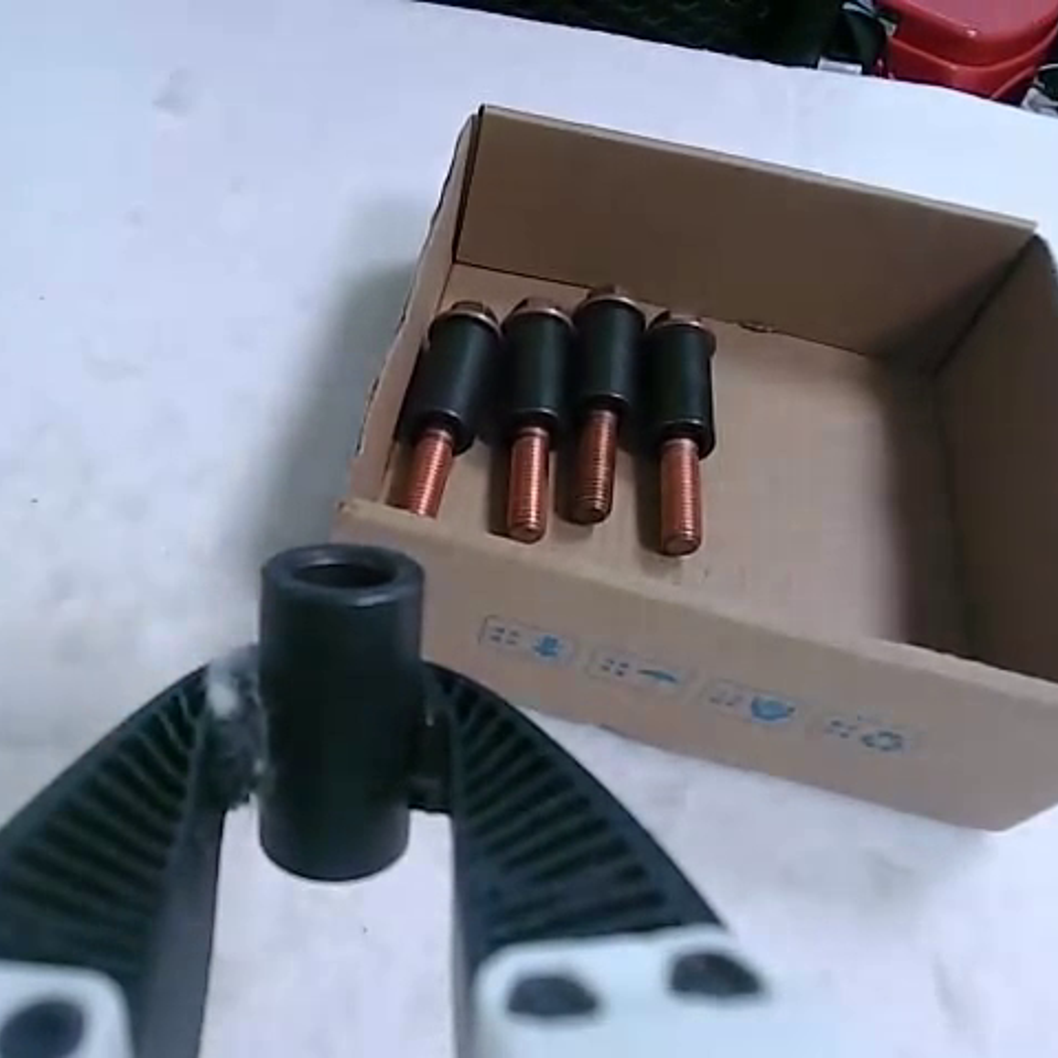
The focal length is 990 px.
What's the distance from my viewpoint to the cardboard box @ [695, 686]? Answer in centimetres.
18.6
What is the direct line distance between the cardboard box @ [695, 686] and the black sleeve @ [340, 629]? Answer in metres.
0.096
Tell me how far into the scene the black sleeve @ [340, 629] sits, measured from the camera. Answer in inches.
4.5
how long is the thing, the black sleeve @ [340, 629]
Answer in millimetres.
42
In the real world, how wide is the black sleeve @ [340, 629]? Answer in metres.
0.020
